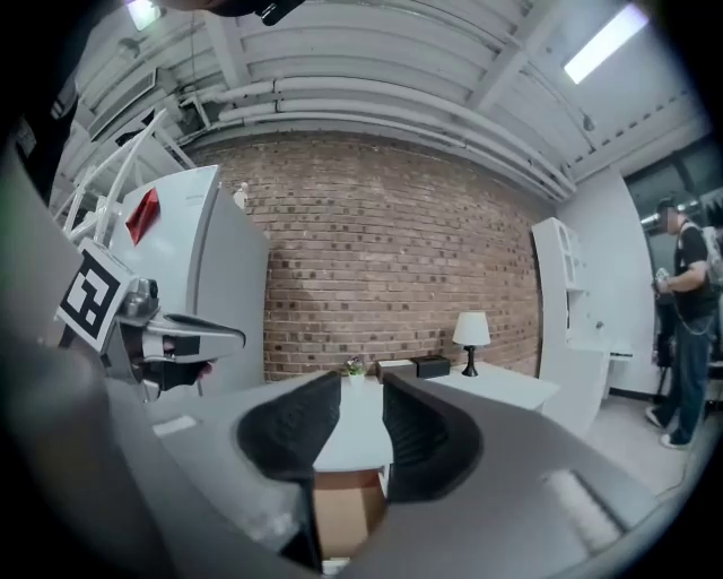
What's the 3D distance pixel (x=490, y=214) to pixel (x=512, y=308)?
Just about 84.1cm.
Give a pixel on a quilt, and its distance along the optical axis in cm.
I can't find the quilt in this picture.
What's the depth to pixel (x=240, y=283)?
The camera is 57.9cm from pixel (x=240, y=283).
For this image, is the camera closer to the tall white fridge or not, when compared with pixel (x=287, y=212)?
Yes.
